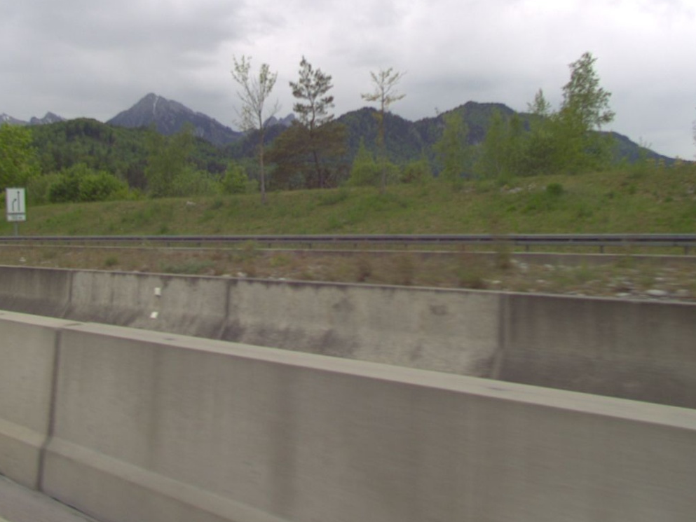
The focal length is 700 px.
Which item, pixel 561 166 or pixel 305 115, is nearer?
pixel 561 166

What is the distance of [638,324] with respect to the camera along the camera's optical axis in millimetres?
5752

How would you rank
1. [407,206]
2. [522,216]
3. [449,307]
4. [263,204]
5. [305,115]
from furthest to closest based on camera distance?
[305,115] → [263,204] → [407,206] → [522,216] → [449,307]

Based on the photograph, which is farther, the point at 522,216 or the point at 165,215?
the point at 165,215

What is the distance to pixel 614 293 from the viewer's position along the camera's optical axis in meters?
6.20

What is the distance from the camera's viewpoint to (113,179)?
55.3m

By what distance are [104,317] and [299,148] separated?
106 feet

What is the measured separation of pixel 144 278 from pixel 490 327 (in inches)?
196

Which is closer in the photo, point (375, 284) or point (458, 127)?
point (375, 284)

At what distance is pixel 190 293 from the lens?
884 centimetres

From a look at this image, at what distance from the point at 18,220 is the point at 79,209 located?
5.40m

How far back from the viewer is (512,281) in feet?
23.1

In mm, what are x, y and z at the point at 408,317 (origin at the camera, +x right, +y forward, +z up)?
(575, 6889, -518)

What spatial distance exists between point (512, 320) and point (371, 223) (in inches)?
943

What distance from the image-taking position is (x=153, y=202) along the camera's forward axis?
43887 mm

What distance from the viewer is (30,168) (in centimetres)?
5093

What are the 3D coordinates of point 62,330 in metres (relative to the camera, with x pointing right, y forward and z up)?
(-4.17, 9.92, -0.99)

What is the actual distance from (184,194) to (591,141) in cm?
2722

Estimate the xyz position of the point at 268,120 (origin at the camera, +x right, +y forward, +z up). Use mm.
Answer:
(-4294, 36762, 7292)

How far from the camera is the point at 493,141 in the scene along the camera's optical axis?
34.9 metres

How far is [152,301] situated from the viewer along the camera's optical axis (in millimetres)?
9286

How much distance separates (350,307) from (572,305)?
2.26 meters

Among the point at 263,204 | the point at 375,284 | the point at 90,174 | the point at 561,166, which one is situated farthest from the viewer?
the point at 90,174
